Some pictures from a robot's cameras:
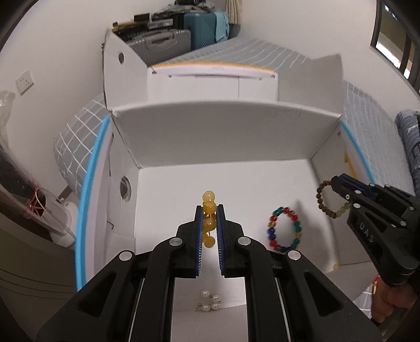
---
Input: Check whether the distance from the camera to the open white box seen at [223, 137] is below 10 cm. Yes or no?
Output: no
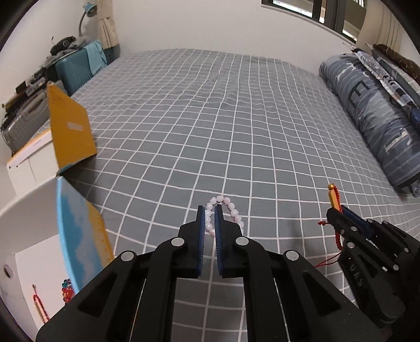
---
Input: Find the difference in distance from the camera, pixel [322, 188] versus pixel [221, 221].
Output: Pixel [322, 188] sits 19.0 cm further back.
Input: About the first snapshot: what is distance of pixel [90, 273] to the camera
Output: The camera is 8.2 cm from pixel [90, 273].
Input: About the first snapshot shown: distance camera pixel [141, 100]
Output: Somewhere near 28.4 cm.
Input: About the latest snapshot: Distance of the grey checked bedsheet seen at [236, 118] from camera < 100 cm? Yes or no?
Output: yes
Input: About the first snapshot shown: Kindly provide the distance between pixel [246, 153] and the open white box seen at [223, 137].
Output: About 5.7 cm, straight-line.
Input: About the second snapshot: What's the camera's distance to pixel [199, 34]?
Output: About 71.5 cm.
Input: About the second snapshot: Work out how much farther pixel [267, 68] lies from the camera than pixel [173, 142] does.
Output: Pixel [267, 68] sits 34.6 cm further back.
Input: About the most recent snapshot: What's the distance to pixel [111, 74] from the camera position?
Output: Roughly 65.5 cm from the viewpoint.
